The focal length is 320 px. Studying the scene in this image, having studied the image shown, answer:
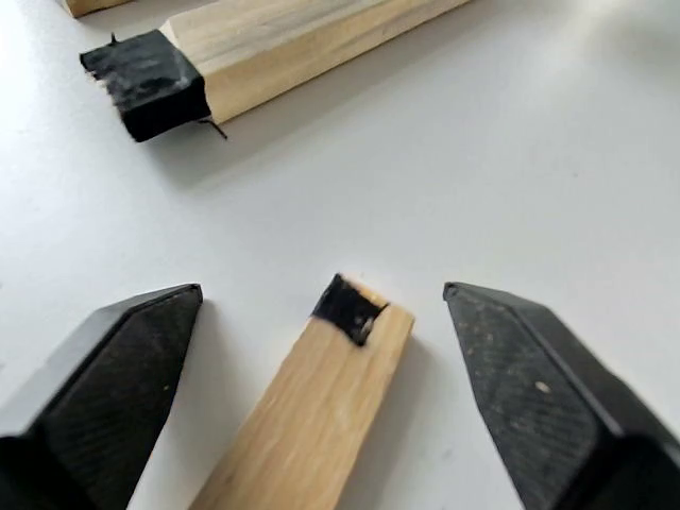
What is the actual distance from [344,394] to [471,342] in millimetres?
35

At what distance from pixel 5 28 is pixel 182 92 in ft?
0.435

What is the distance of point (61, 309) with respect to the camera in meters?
0.098

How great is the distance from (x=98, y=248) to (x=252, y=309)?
56mm

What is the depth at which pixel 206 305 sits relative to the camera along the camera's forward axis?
0.104m

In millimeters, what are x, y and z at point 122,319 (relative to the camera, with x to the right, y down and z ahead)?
(-43, 10, 67)

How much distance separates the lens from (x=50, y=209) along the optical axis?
11.2cm

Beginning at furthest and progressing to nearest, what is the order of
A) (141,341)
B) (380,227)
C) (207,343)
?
(380,227)
(207,343)
(141,341)

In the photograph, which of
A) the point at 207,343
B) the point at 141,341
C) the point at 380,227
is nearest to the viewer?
the point at 141,341

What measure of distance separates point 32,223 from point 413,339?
0.135m

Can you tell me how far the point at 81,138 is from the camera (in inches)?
4.97

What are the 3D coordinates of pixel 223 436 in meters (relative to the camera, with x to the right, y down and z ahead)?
(-0.029, 0.044, 0.088)

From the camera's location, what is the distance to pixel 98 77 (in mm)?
111

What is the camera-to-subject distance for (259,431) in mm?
79

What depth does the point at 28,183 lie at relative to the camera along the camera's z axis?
11.6 centimetres

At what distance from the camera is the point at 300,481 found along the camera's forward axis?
0.245ft

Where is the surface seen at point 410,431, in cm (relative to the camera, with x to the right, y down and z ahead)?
(2.3, 4.6, 9.4)

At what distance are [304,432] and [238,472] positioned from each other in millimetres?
17

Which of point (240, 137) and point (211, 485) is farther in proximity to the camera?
point (240, 137)

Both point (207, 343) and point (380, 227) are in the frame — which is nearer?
point (207, 343)

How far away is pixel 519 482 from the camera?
0.064 metres

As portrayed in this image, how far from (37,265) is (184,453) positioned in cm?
7.7

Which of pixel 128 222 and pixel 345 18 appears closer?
pixel 128 222
